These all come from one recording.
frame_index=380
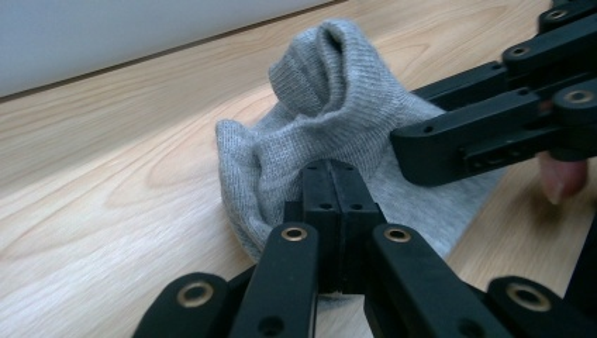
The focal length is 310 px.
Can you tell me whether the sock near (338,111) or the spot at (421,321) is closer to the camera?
That's the spot at (421,321).
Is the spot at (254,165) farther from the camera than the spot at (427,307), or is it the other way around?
I'd go with the spot at (254,165).
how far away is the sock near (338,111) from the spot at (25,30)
Around 4.6 inches, point to point.
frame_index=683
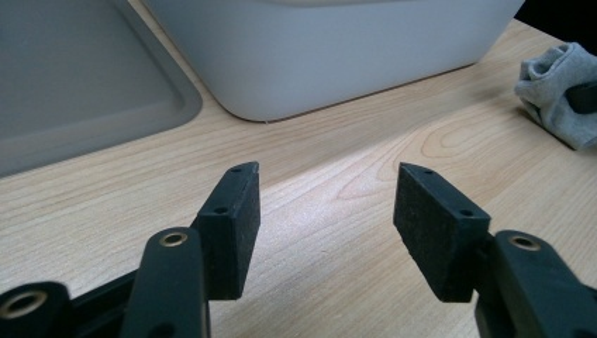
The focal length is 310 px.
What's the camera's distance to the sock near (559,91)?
About 9.2 inches.
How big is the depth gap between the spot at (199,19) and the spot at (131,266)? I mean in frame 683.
The spot at (199,19) is 1.9 inches farther back.
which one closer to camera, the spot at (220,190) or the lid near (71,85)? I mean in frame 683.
That's the spot at (220,190).
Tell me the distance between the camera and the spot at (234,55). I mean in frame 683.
Depth: 6.3 inches.
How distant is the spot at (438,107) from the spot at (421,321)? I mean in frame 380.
It comes to 3.0 inches.
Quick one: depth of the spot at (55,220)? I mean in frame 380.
Estimated at 4.0 inches.
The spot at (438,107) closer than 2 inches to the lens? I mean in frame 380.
no
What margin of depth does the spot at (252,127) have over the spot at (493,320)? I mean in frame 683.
5.0 inches behind.
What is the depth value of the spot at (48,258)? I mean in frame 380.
The spot at (48,258) sits about 3.7 inches away.
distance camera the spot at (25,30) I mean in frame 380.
4.3 inches.
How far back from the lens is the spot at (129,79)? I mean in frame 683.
7.6 inches, roughly.
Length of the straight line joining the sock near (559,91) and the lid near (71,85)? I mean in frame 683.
Best guess: 13.5 inches.
